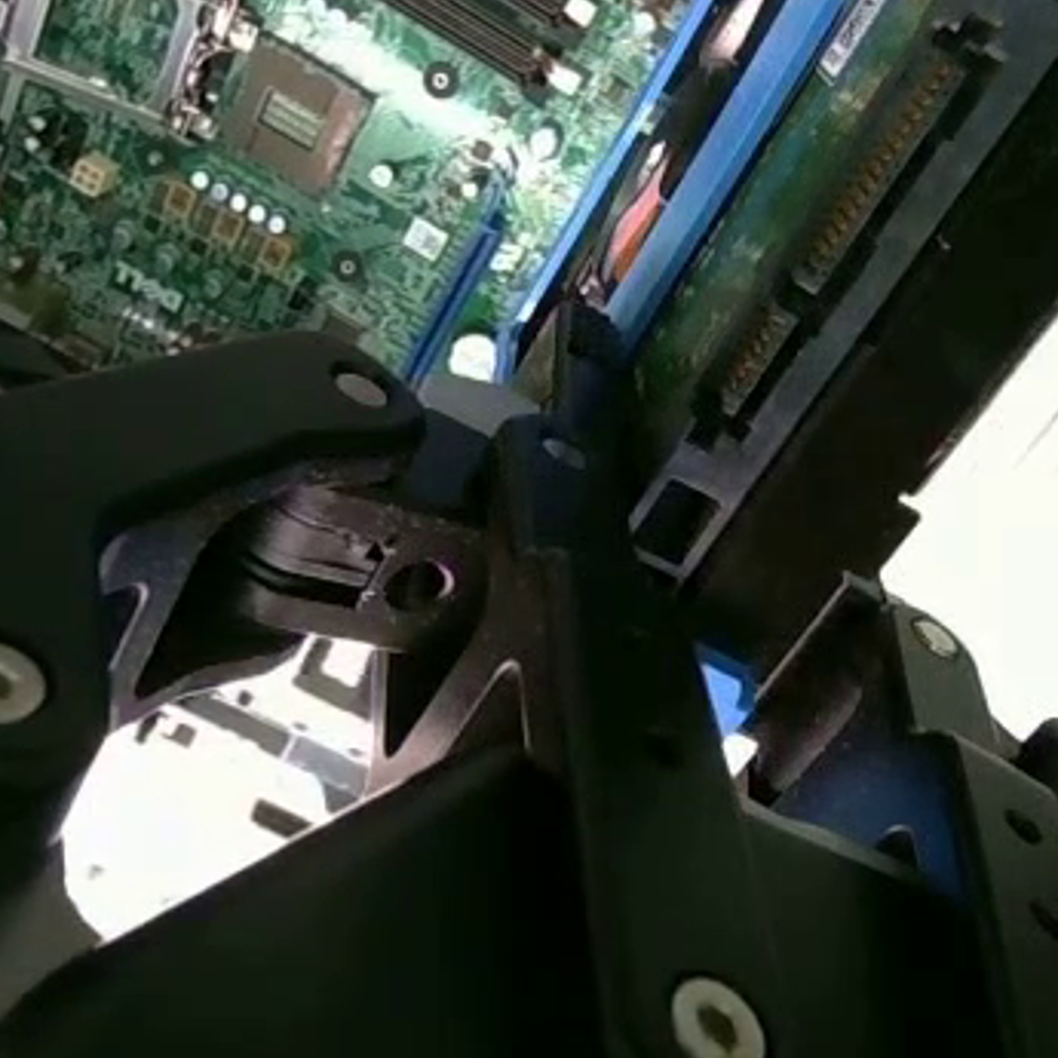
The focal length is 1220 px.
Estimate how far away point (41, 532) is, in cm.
7.8
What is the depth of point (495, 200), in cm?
42.0
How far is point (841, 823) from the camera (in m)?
0.11
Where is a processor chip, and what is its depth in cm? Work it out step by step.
Pixel: (292, 127)
Edges: (239, 89), (348, 146)
Apparent size = √((348 - 239)² + (146 - 89)²) = 123 px
Physical size ≈ 4.0 cm
Depth = focal length · physical size / apparent size = 1220 · 4.0 / 123 = 39.7 cm
